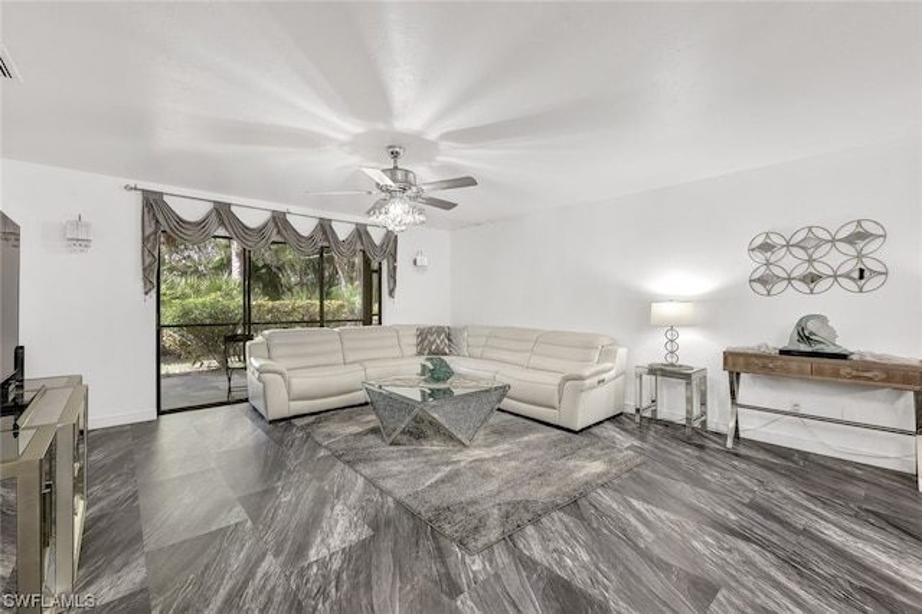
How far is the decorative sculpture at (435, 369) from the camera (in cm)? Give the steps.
Endpoints: (419, 373), (455, 373)
True span: about 35.4 cm
Span in the image = 455 - 419 = 36 px
Focal length: about 400 px
Distance = focal length * true span / span in the image = 400 * 35.4 / 36 = 393.3 cm
